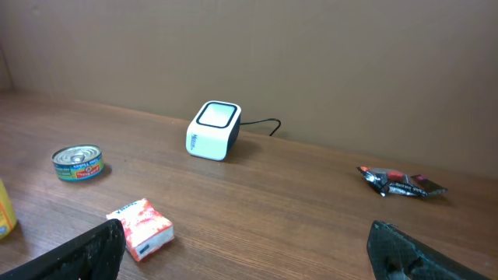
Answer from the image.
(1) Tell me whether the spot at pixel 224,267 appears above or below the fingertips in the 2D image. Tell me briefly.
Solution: The spot at pixel 224,267 appears below the fingertips in the 2D image.
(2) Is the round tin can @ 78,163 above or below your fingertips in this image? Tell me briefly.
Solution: In the image, the round tin can @ 78,163 is above the fingertips.
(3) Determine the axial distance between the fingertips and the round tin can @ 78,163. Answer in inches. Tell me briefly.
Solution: 11.1 inches along the approach axis.
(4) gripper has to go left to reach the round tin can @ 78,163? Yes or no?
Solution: yes
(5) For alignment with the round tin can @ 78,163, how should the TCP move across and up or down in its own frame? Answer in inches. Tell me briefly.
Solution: It's 10.8 inches left and 5.3 inches down.
